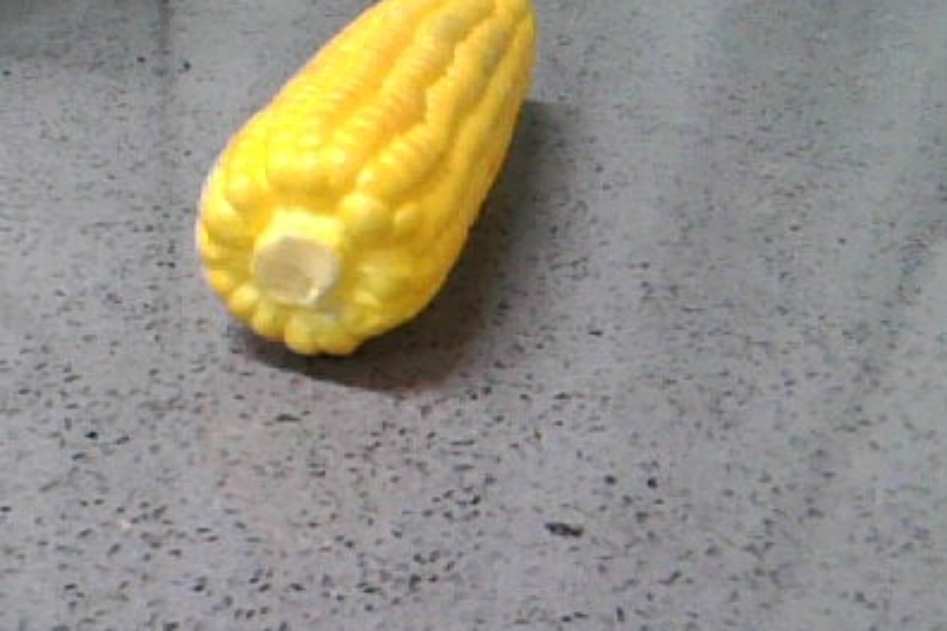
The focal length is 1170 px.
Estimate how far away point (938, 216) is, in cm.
30.8
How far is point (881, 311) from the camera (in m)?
0.266
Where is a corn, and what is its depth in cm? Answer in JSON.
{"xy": [338, 209], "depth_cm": 20.5}
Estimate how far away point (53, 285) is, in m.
0.248
